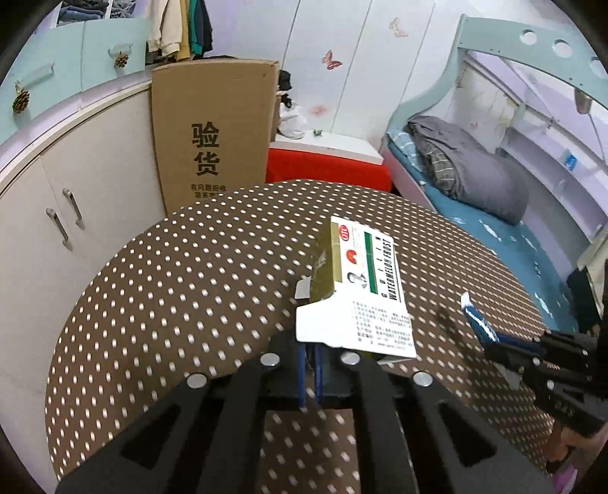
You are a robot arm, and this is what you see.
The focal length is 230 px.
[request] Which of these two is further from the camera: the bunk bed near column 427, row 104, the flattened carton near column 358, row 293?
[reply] Farther: the bunk bed
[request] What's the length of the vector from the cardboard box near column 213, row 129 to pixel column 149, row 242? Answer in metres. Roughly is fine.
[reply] ~0.69 meters
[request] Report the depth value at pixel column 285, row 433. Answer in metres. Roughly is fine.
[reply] Around 0.11 meters.
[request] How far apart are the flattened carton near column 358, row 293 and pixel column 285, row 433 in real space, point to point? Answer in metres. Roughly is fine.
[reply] That's roughly 0.09 meters.
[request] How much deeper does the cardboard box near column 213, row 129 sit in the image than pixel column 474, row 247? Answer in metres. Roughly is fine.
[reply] That's about 0.42 meters.
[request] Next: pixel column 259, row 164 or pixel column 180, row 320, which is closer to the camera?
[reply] Pixel column 180, row 320, it seems.
